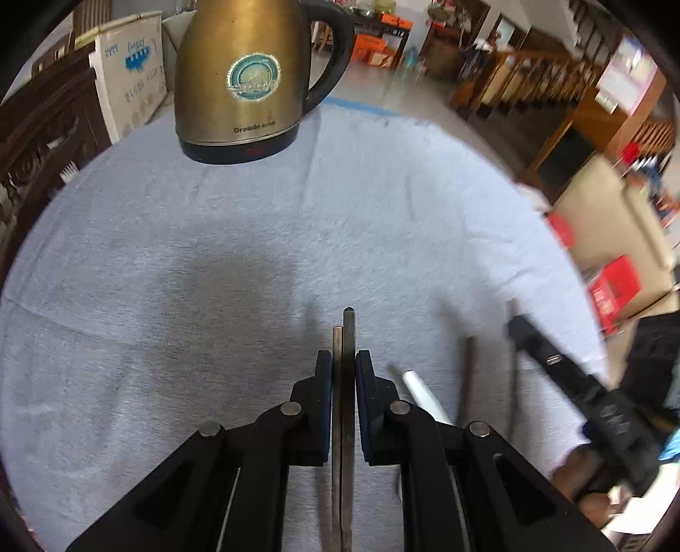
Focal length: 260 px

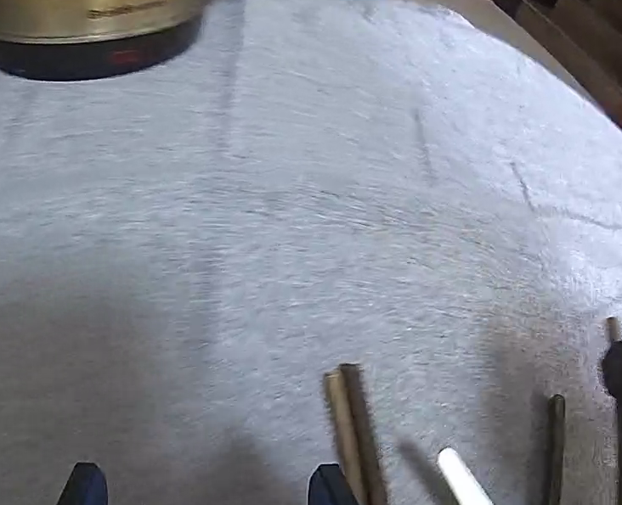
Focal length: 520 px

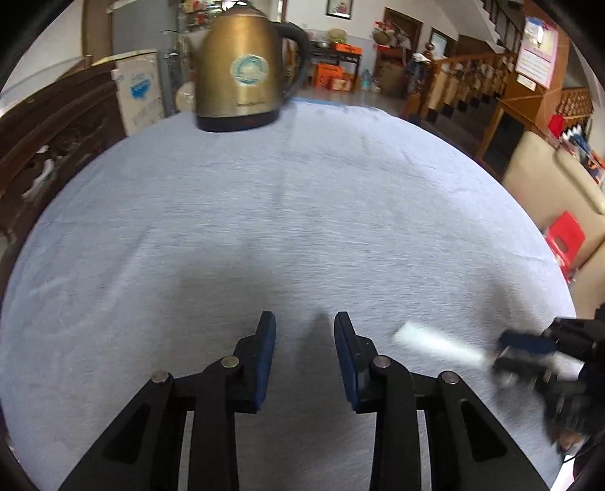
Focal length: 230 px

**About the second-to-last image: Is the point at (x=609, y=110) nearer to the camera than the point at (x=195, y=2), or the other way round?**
The point at (x=195, y=2).

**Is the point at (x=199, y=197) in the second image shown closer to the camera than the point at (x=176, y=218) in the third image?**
Nope.

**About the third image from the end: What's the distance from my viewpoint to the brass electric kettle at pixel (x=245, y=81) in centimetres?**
~17.2 cm.

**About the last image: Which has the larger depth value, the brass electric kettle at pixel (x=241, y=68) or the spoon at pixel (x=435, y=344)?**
The brass electric kettle.

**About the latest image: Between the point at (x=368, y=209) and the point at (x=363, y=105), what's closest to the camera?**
The point at (x=368, y=209).

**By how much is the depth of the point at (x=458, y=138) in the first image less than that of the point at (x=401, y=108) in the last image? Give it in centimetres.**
103.4 cm.

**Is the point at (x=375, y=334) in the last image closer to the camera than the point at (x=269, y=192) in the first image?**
Yep.

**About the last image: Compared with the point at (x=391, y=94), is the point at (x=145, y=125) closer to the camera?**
Yep.

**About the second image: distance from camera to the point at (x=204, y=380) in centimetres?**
~17.5 cm.

